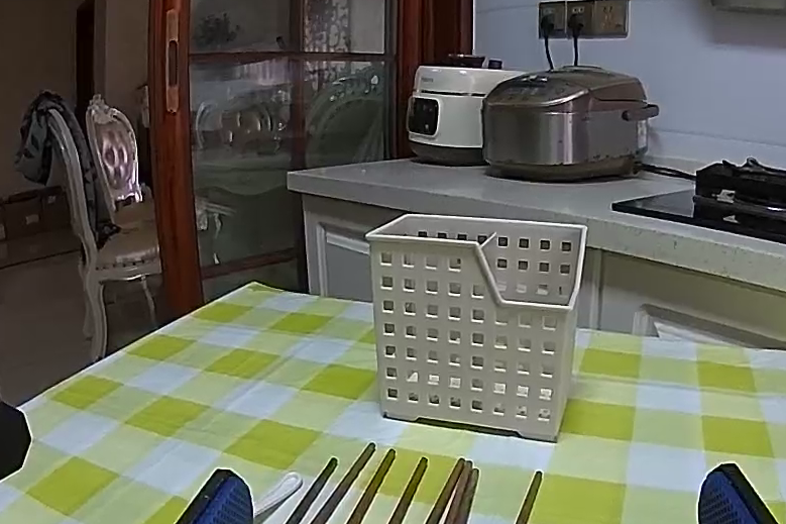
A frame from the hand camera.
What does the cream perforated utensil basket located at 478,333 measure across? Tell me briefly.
Close to 14.8 centimetres.
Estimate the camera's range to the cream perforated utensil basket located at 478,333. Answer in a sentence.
I'd say 44.2 centimetres.
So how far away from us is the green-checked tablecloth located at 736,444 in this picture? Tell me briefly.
Depth: 44.7 centimetres.
